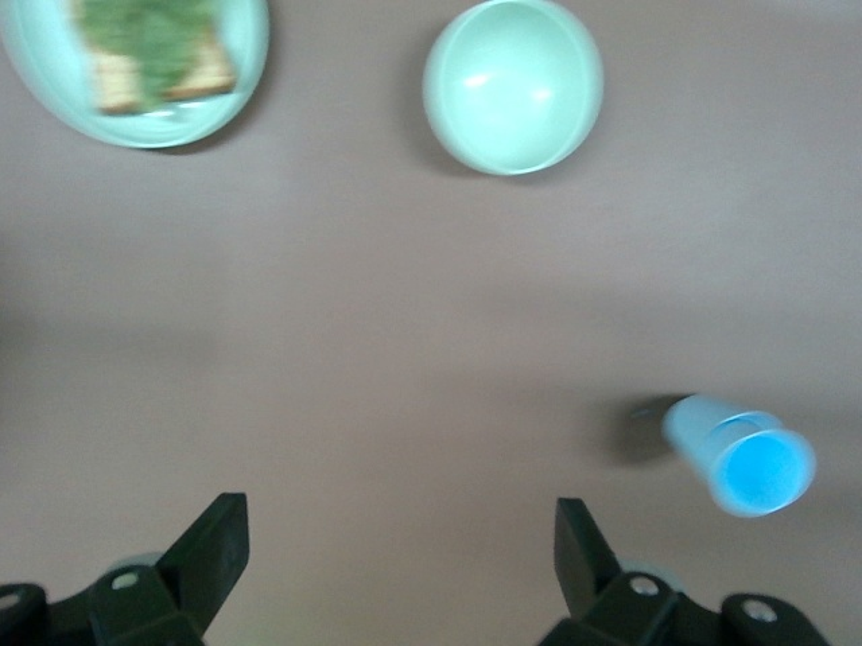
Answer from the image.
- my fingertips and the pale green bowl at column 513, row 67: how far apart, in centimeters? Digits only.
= 41.9
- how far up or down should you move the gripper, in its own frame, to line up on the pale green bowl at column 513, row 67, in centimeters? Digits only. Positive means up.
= 26.4
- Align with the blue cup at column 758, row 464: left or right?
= right
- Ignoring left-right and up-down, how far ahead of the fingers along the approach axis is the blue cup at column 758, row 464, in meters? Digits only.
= 0.289
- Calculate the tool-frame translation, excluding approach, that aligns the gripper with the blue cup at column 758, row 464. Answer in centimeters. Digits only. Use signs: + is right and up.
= 29.7, -8.4
